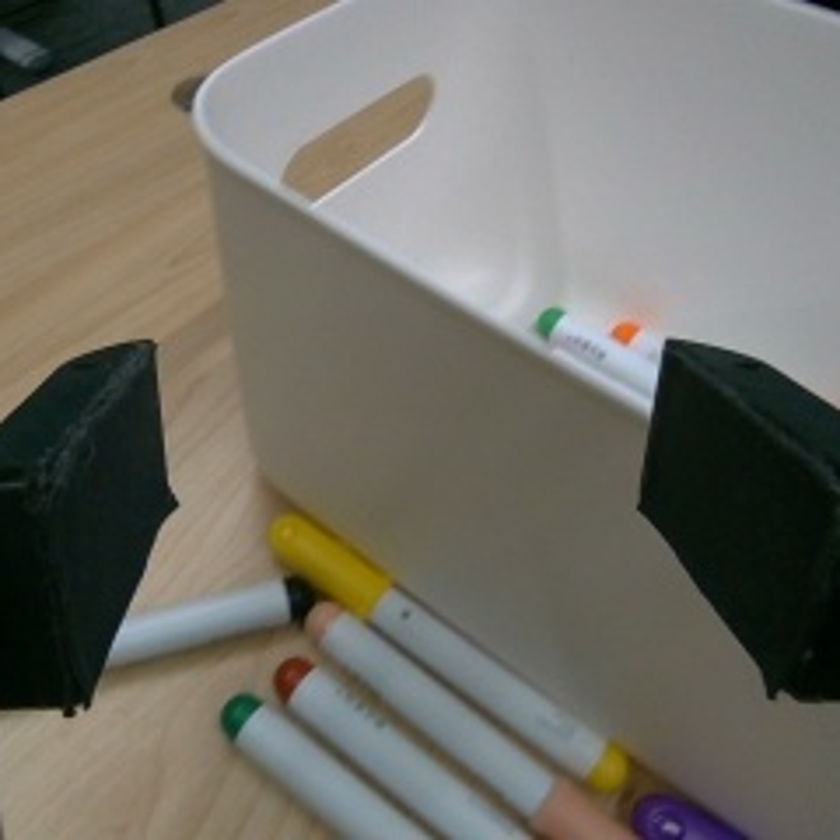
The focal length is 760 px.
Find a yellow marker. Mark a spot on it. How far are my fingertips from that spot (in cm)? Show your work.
Where the fingertips would meet: pixel (397, 386), depth ≈ 10.8 cm
Yellow marker: pixel (316, 554), depth ≈ 25.7 cm
Forward = object depth − fingertip depth = 25.7 − 10.8 = 14.9 cm
Right of the fingertips ≈ -2.1 cm
Down from the fingertips ≈ 5.0 cm
Straight-line distance = √(forward² + right² + down²) = √(14.9² + (-2.1)² + 5.0²) = 15.9 cm
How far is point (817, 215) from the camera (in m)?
0.259
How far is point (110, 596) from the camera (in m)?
0.086
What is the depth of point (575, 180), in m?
0.309
